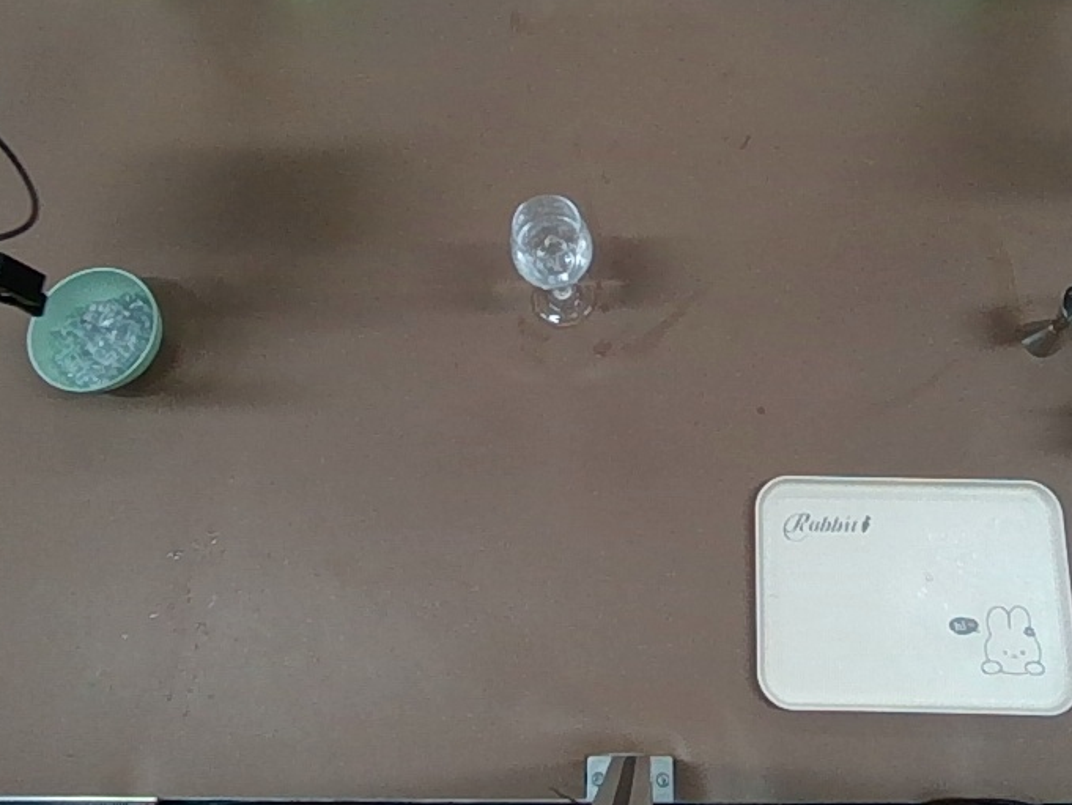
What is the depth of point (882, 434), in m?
1.073
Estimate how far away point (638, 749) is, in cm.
96.6
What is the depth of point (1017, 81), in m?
1.222
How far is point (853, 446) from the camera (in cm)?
106.7
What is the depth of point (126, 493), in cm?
106.8
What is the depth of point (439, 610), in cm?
102.3
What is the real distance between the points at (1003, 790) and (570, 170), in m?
0.758
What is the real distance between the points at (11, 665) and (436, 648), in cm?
41.5
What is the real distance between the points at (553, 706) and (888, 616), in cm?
33.4
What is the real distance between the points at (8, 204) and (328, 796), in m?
0.747
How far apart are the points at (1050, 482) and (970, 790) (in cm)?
30.2
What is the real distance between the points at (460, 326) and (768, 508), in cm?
37.8
